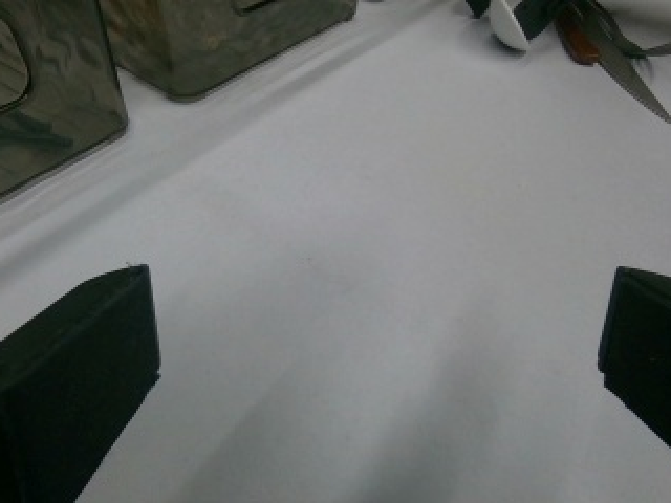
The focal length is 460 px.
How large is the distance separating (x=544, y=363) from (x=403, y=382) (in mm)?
49

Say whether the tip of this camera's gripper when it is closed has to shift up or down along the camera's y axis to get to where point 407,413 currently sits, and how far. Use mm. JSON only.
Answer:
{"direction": "down", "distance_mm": 40}

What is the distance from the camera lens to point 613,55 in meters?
0.302

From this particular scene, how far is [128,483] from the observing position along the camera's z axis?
0.112 m

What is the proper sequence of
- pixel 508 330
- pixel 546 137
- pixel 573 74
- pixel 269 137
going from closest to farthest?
pixel 508 330 → pixel 269 137 → pixel 546 137 → pixel 573 74

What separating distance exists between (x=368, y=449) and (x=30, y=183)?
0.152 m

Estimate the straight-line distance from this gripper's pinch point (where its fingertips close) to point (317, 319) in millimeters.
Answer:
41

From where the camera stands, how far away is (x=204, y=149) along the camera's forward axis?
0.635ft

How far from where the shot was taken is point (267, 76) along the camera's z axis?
236 millimetres

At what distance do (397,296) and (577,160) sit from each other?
13.3 centimetres

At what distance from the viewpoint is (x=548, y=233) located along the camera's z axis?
188 mm

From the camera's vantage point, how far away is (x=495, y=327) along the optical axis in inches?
6.11

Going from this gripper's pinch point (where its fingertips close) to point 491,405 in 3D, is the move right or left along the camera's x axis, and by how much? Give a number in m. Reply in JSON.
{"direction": "right", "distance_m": 0.037}

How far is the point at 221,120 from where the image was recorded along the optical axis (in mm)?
208

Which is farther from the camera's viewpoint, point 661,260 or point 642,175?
point 642,175

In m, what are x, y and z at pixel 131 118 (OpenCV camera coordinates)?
(-0.090, -0.059, 0.201)

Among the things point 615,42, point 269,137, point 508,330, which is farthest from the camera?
point 615,42

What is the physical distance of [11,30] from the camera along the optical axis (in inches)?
5.38

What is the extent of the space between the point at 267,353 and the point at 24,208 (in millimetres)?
104

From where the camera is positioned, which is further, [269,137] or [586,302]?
[269,137]

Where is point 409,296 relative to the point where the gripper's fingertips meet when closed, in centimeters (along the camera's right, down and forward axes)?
(1.6, 0.8, 4.5)

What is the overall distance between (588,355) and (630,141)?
0.147 metres

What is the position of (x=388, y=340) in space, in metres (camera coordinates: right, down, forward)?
(0.017, 0.029, 0.147)

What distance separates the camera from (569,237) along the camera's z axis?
188 mm

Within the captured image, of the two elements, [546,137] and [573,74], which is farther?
[573,74]

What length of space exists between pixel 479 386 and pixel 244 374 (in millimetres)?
72

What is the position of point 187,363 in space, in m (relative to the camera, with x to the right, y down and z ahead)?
(-0.043, 0.033, 0.133)
